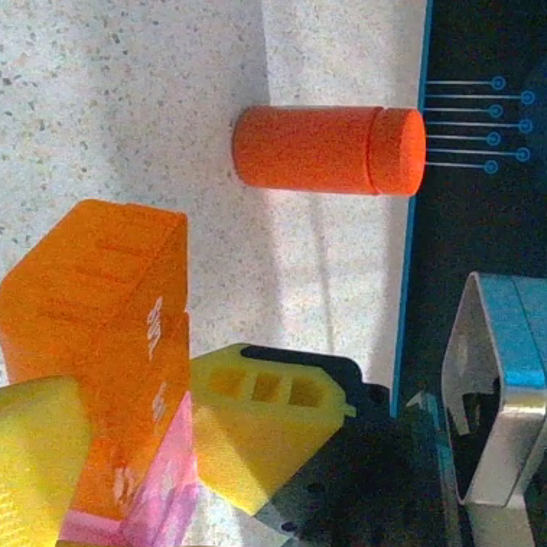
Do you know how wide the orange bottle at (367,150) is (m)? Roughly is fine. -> 0.05 m
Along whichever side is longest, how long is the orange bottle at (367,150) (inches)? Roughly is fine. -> 5 in
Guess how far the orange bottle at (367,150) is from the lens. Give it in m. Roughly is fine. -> 0.31 m
